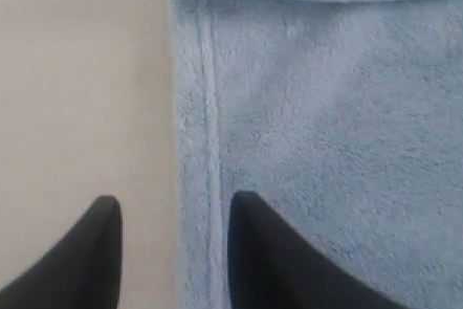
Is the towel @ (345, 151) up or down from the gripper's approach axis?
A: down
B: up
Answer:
A
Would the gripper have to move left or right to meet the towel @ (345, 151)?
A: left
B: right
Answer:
B
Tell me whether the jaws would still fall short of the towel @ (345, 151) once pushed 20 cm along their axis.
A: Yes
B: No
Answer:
B
